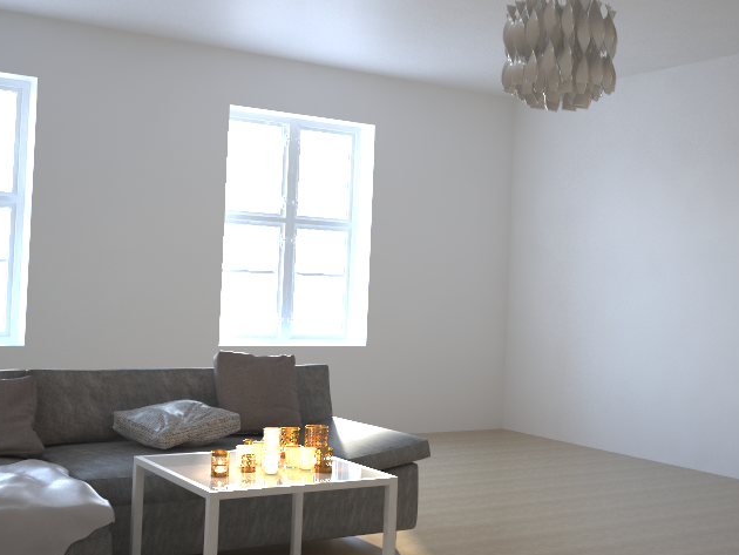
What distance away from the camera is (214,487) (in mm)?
3286

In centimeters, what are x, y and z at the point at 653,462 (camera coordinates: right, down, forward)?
(198, 129, 716)

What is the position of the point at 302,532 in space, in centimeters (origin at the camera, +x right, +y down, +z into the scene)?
(-27, 104, 428)

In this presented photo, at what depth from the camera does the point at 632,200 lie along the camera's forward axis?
7520 millimetres

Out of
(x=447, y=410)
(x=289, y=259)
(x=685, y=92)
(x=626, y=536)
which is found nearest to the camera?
(x=626, y=536)

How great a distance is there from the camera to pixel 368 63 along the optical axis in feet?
25.1

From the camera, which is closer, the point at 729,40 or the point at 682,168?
the point at 729,40

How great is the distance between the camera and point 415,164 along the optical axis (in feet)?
27.1

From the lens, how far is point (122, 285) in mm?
7069

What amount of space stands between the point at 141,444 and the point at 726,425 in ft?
13.0

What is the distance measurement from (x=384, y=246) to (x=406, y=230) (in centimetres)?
24

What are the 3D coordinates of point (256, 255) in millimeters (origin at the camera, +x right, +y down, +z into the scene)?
(-841, -167, 7836)

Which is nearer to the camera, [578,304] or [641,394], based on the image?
[641,394]

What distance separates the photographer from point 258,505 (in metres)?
4.18

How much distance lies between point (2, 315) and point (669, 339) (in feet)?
14.7

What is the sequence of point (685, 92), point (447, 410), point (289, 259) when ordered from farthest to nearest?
point (447, 410)
point (289, 259)
point (685, 92)

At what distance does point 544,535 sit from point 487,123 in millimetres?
4463

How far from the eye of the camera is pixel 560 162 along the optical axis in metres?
8.23

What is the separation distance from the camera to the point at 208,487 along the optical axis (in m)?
3.28

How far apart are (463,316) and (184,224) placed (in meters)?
2.49

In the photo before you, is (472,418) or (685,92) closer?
(685,92)

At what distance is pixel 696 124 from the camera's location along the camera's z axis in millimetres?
7023

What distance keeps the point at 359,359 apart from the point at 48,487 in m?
4.55
